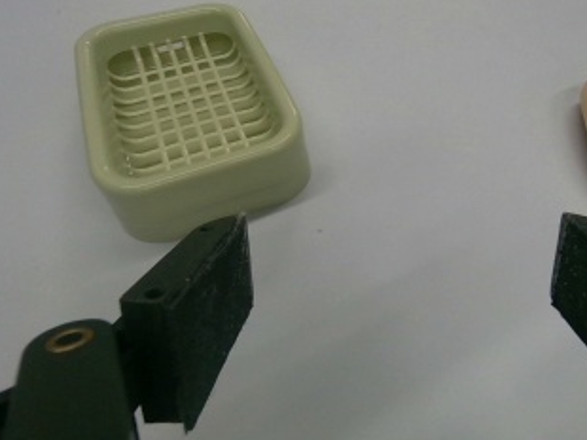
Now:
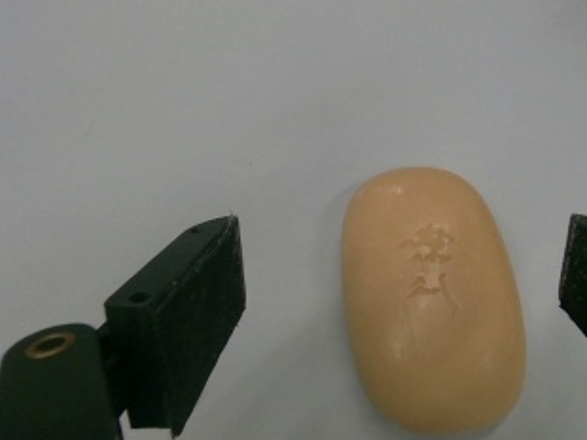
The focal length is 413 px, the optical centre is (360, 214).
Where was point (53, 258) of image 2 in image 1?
[369, 91]
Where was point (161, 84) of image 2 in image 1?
[425, 13]
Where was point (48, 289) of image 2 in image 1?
[369, 106]
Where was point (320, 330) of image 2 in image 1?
[562, 158]
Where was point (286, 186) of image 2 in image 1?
[525, 81]
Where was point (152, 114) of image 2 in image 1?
[422, 28]
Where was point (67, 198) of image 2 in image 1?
[372, 62]
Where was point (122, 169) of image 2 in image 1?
[407, 54]
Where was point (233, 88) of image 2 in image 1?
[478, 23]
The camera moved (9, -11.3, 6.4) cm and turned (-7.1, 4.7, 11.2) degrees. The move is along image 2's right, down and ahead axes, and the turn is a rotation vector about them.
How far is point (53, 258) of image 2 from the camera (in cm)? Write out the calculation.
Same point in image 1: (369, 91)
Lens distortion: small
Corrected for the turn = (369, 91) rotated by (7.1, -4.7, -11.2) degrees = (304, 37)
Disparity in x = 304 − 53 = 251 px
Pixels from centre = 304 − 360 = -56 px
Depth = (focal length × move right − pixels from centre × move ahead) / disparity = (413 × 9 − (-56) × 6.4) / 251 = (3717 − (-358.4)) / 251 = 4075.4 / 251 = 16.2 cm
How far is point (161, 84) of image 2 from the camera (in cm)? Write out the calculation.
Same point in image 1: (425, 13)
Lens distortion: small
Corrected for the turn = (425, 13) rotated by (7.1, -4.7, -11.2) degrees = (346, -59)
Disparity in x = 346 − 161 = 185 px
Pixels from centre = 346 − 360 = -14 px
Depth = (focal length × move right − pixels from centre × move ahead) / disparity = (413 × 9 − (-14) × 6.4) / 185 = (3717 − (-89.6)) / 185 = 3806.6 / 185 = 20.6 cm
